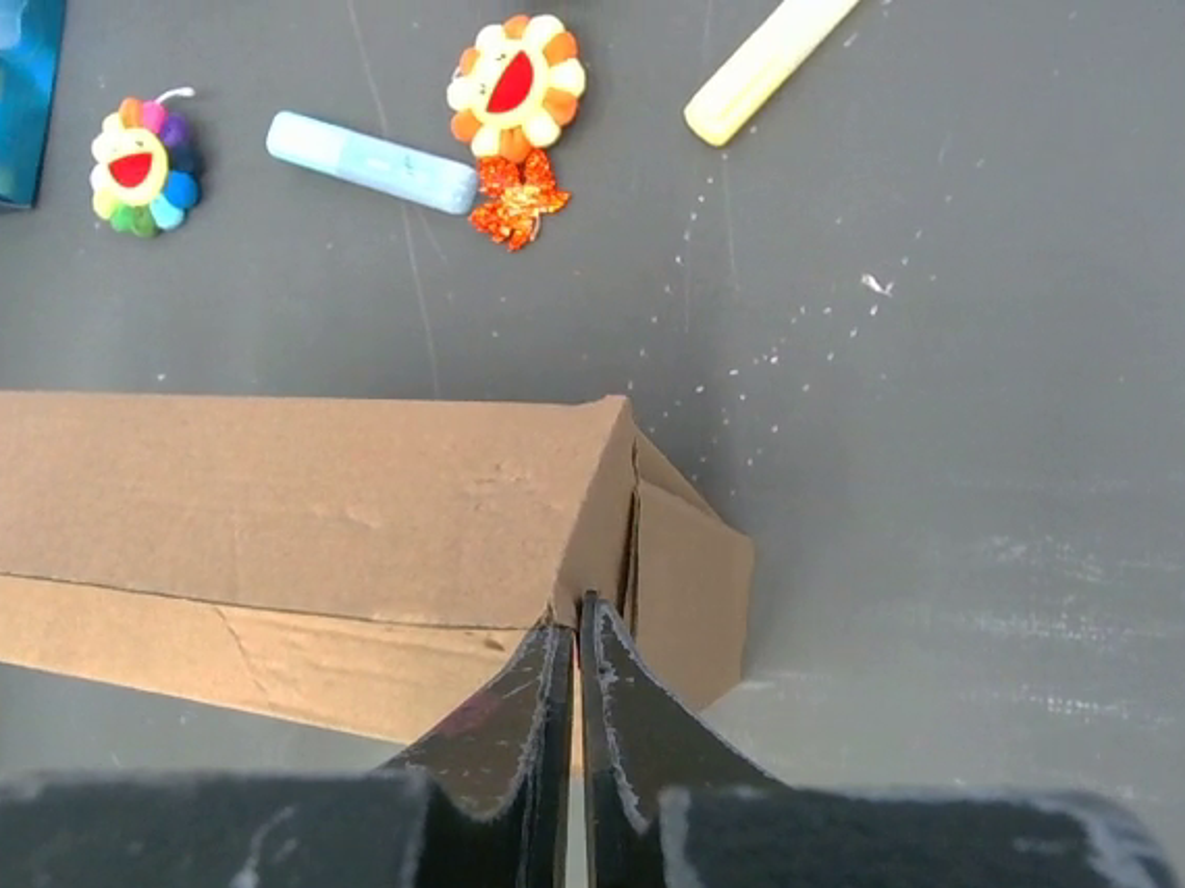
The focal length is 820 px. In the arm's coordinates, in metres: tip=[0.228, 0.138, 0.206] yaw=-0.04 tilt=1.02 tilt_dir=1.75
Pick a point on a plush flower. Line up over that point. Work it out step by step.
Plush flower: at (520, 82)
Where the gripper would land: (658, 610)
Gap right in the picture: about -0.093 m
Gap up in the picture: about 0.231 m
Picture right, in the arm's axes = (cos(yaw), sin(yaw)) = (cos(-0.04), sin(-0.04)) = (0.999, -0.040)
Picture up, in the arm's axes = (-sin(yaw), cos(yaw)) = (0.040, 0.999)
Move = gap right * picture right + gap up * picture up = -0.093 * (0.999, -0.040) + 0.231 * (0.040, 0.999) = (-0.084, 0.234) m
Goal = tip + move = (0.228, 0.138) + (-0.084, 0.234) = (0.144, 0.372) m
Length of the move = sqrt((-0.084)^2 + 0.234^2) = 0.249 m
Already lined up (within 0.02 m)? 0.249 >= 0.02, so no
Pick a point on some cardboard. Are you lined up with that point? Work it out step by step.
Cardboard: at (331, 562)
Where the gripper would land: (658, 610)
Gap right in the picture: about -0.048 m
Gap up in the picture: about 0.009 m
Picture right, in the arm's axes = (cos(yaw), sin(yaw)) = (cos(-0.04), sin(-0.04)) = (0.999, -0.040)
Picture up, in the arm's axes = (-sin(yaw), cos(yaw)) = (0.040, 0.999)
Move = gap right * picture right + gap up * picture up = -0.048 * (0.999, -0.040) + 0.009 * (0.040, 0.999) = (-0.048, 0.011) m
Goal = tip + move = (0.228, 0.138) + (-0.048, 0.011) = (0.180, 0.149) m
Length of the move = sqrt((-0.048)^2 + 0.011^2) = 0.049 m
Lined up (within 0.02 m)? 0.049 >= 0.02, so no
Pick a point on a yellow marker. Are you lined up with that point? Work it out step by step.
Yellow marker: at (736, 73)
Where the gripper would land: (658, 610)
Gap right in the picture: about 0.002 m
Gap up in the picture: about 0.221 m
Picture right, in the arm's axes = (cos(yaw), sin(yaw)) = (cos(-0.04), sin(-0.04)) = (0.999, -0.040)
Picture up, in the arm's axes = (-sin(yaw), cos(yaw)) = (0.040, 0.999)
Move = gap right * picture right + gap up * picture up = 0.002 * (0.999, -0.040) + 0.221 * (0.040, 0.999) = (0.011, 0.221) m
Goal = tip + move = (0.228, 0.138) + (0.011, 0.221) = (0.239, 0.359) m
Length of the move = sqrt(0.011^2 + 0.221^2) = 0.221 m
Lined up (within 0.02 m)? 0.221 >= 0.02, so no
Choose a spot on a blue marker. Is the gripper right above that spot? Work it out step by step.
Blue marker: at (437, 181)
Where the gripper would land: (658, 610)
Gap right in the picture: about -0.139 m
Gap up in the picture: about 0.195 m
Picture right, in the arm's axes = (cos(yaw), sin(yaw)) = (cos(-0.04), sin(-0.04)) = (0.999, -0.040)
Picture up, in the arm's axes = (-sin(yaw), cos(yaw)) = (0.040, 0.999)
Move = gap right * picture right + gap up * picture up = -0.139 * (0.999, -0.040) + 0.195 * (0.040, 0.999) = (-0.131, 0.200) m
Goal = tip + move = (0.228, 0.138) + (-0.131, 0.200) = (0.097, 0.338) m
Length of the move = sqrt((-0.131)^2 + 0.200^2) = 0.239 m
Lined up (within 0.02 m)? 0.239 >= 0.02, so no
